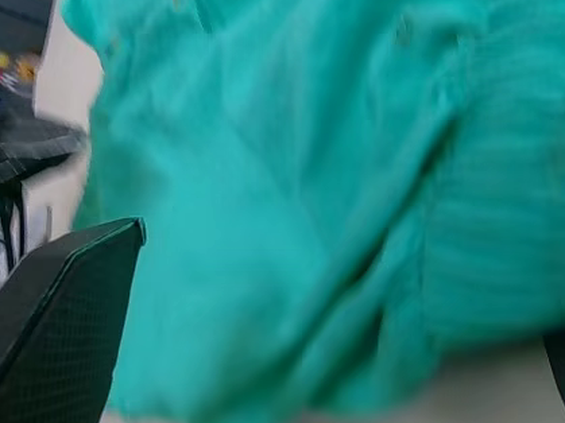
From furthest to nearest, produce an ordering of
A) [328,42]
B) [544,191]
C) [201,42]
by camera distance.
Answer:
[201,42] > [328,42] > [544,191]

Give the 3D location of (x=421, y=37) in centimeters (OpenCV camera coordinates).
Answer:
(2.3, -2.9, 8.4)

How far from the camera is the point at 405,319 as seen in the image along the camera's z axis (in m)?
0.080

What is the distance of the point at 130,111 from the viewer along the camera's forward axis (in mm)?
239

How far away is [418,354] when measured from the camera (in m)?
0.083

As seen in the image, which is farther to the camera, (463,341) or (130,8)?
(130,8)

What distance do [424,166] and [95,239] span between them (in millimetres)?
52

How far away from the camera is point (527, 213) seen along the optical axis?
6.6cm

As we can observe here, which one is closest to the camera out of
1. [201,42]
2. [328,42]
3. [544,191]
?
[544,191]

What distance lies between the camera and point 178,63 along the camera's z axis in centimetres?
20.8

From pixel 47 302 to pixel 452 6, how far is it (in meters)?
0.072

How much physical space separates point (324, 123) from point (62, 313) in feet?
0.198

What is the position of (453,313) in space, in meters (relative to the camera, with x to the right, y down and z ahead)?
(0.024, 0.014, 0.074)

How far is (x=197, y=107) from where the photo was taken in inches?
7.49

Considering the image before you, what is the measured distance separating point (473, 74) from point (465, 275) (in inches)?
1.10

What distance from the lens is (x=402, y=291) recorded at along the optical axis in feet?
0.261

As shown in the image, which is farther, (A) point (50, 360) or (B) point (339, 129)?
(B) point (339, 129)

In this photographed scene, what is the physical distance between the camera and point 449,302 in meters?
0.074

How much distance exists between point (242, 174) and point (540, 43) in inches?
3.99

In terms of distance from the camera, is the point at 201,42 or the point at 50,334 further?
the point at 201,42

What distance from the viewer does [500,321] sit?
73mm

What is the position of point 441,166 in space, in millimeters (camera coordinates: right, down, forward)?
(23, -6, 74)
